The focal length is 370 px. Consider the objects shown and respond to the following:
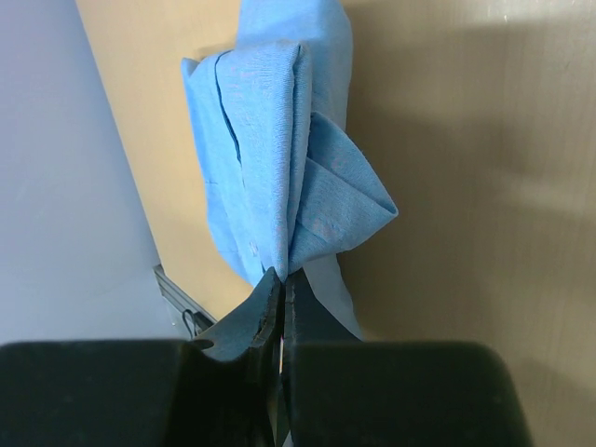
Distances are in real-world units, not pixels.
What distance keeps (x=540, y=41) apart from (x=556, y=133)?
35mm

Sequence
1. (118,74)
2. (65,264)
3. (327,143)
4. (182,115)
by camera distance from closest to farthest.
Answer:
(327,143) → (182,115) → (118,74) → (65,264)

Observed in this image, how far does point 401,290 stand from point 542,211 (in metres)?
0.102

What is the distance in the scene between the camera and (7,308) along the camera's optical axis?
24.16 inches

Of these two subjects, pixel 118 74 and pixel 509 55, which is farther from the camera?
pixel 118 74

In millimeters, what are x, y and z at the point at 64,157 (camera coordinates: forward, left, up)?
(611, 394, 115)

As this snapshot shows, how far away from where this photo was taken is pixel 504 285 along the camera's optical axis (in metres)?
0.181

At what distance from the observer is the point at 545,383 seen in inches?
7.23

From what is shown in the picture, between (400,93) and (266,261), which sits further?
(400,93)

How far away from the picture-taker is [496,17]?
0.464 ft

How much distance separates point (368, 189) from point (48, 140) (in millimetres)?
641

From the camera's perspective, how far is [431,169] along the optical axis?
0.617 feet

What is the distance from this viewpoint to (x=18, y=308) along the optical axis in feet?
2.047

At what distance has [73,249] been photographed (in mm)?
655

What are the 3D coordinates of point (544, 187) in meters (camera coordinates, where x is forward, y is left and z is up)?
(0.151, -0.101, 0.016)

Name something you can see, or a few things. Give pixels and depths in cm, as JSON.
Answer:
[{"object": "shirt", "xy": [271, 140], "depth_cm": 12.4}]

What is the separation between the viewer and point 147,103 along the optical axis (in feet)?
1.515

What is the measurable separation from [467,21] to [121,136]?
58.7 cm
